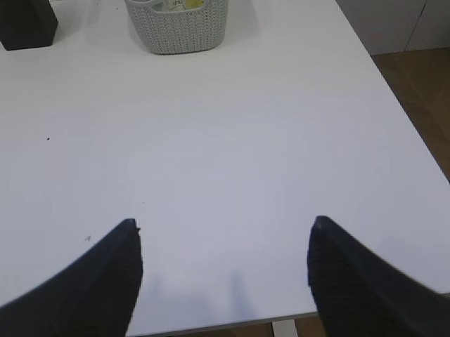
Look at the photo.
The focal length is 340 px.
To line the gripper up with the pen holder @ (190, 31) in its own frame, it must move 3.0cm up.
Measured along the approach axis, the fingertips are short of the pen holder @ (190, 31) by 43.0cm.
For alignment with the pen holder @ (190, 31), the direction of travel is left.
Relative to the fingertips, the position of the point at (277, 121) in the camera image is higher.
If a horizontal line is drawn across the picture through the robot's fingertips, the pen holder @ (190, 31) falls above it.
